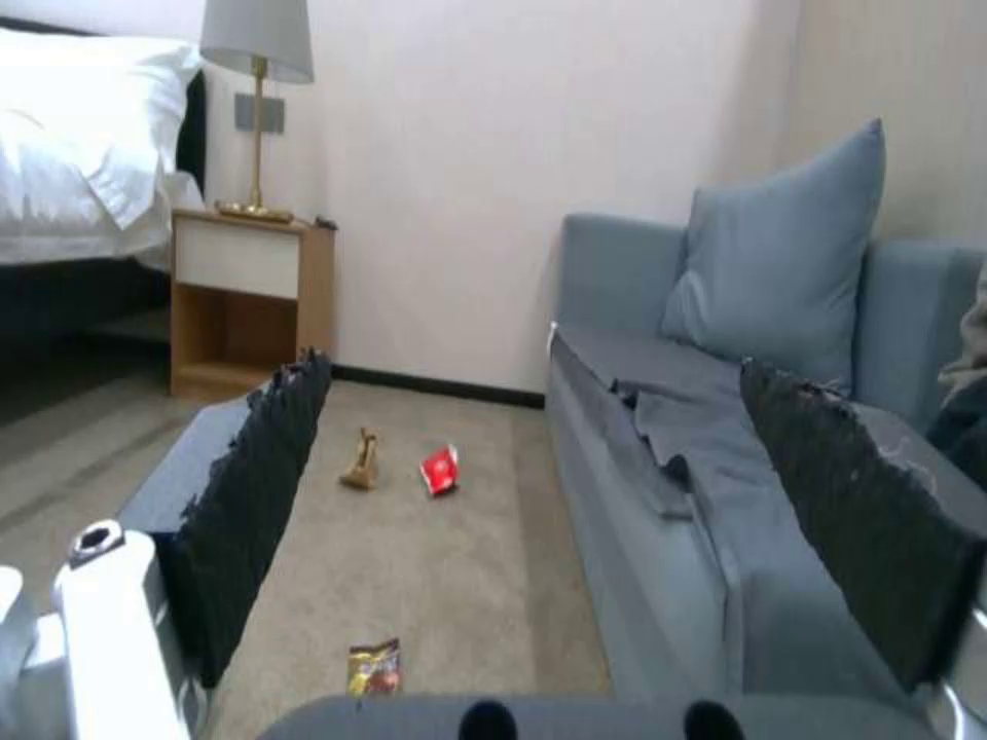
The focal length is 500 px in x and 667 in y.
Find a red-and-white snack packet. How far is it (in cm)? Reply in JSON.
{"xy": [440, 471], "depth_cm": 126.4}
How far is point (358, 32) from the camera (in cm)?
175.4
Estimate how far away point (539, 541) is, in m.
1.120
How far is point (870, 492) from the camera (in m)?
0.091
